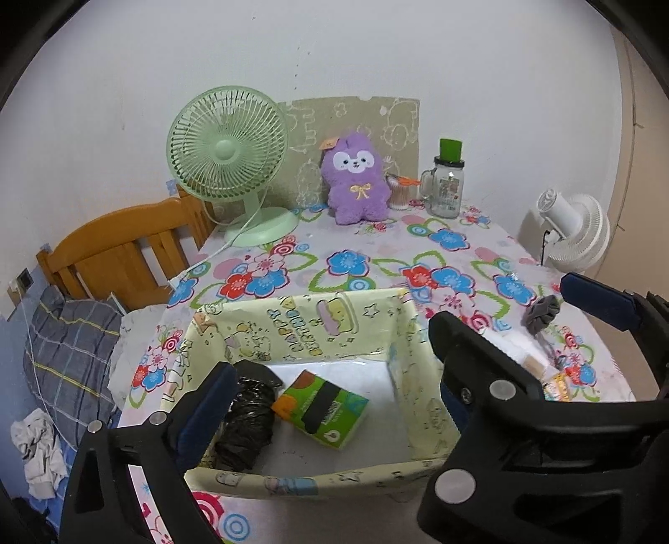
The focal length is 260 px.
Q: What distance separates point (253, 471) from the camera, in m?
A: 0.179 meters
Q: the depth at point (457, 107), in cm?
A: 49.2 centimeters
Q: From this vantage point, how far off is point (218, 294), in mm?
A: 389 millimeters
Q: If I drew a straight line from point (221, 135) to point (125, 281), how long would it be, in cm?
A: 68.1 centimeters
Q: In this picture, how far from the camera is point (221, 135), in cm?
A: 32.2 centimeters
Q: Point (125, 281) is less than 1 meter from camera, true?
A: yes
